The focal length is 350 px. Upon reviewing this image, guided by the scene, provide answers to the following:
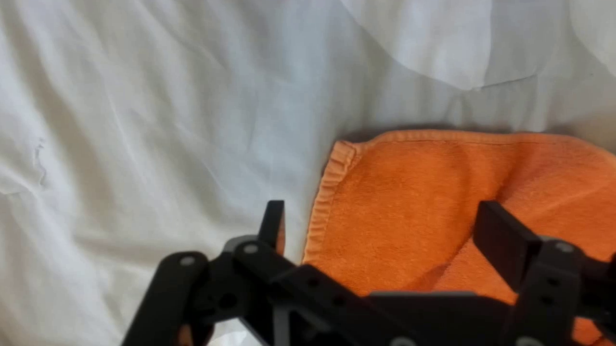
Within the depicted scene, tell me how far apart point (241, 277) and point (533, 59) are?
235 millimetres

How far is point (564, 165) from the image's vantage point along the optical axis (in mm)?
243

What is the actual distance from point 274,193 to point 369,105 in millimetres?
82

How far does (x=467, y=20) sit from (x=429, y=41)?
0.026 meters

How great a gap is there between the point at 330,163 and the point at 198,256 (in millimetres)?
126

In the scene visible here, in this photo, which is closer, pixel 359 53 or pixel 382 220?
pixel 359 53

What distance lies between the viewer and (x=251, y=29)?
18.8 centimetres

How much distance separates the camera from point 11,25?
0.167 meters

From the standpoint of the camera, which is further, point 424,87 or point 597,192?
point 597,192

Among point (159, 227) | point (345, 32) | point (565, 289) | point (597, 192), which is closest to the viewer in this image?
point (565, 289)

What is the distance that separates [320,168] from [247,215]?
57 mm

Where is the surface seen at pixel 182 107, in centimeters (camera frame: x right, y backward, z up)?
(-7.2, -19.7, 3.8)

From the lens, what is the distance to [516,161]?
0.259 meters

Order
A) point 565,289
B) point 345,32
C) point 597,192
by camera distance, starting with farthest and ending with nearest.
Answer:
1. point 597,192
2. point 345,32
3. point 565,289

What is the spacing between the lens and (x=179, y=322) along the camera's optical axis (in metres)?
0.083

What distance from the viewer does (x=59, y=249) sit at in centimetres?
21.3

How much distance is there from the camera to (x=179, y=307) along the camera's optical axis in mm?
88

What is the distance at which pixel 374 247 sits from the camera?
0.871ft

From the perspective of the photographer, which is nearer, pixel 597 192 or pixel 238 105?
pixel 238 105

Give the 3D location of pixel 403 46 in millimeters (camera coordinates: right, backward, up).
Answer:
(55, -210, 77)

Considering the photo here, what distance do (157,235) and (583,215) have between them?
0.306 m

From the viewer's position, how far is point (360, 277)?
0.879 ft

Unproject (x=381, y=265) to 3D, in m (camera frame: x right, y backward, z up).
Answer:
(0.054, -0.269, -0.070)
